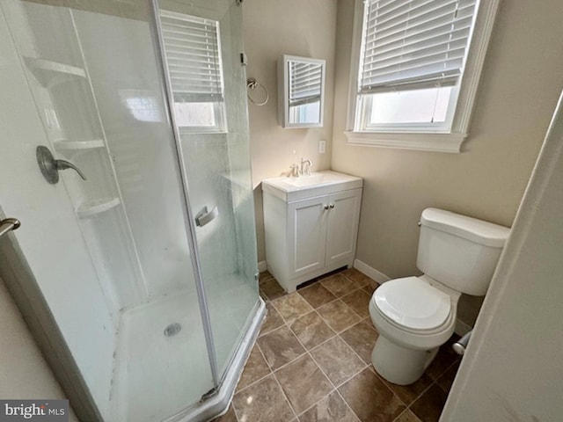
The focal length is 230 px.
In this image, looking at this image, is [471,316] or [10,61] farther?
[471,316]

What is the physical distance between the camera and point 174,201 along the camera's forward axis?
1574mm

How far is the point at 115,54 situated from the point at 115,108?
277mm

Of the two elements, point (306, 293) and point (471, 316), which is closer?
point (471, 316)

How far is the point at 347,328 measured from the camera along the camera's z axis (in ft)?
5.07

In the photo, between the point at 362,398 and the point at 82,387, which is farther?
the point at 362,398

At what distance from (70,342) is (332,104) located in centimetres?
215

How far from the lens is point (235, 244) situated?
1.63 m

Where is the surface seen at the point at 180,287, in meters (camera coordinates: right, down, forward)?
(-0.74, 0.57, 1.72)

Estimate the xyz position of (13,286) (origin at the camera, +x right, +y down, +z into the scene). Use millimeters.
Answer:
(-707, 198, 616)

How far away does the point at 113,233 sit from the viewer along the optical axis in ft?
4.68

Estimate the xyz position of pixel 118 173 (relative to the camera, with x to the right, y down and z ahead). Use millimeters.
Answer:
(-974, -223, 1395)

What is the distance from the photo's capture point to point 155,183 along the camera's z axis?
152 centimetres

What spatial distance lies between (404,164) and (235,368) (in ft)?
5.32

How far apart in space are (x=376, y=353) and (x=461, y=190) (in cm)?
104

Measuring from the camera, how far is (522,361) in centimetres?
39

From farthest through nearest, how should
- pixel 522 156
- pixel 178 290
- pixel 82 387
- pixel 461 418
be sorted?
pixel 178 290, pixel 522 156, pixel 82 387, pixel 461 418

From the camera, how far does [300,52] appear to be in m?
1.75

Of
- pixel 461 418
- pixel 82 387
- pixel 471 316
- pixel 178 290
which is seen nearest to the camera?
pixel 461 418

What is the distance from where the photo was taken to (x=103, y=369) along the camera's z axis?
104cm

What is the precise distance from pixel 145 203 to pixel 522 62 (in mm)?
2113

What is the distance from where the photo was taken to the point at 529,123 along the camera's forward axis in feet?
3.48

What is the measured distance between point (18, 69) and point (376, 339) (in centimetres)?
211
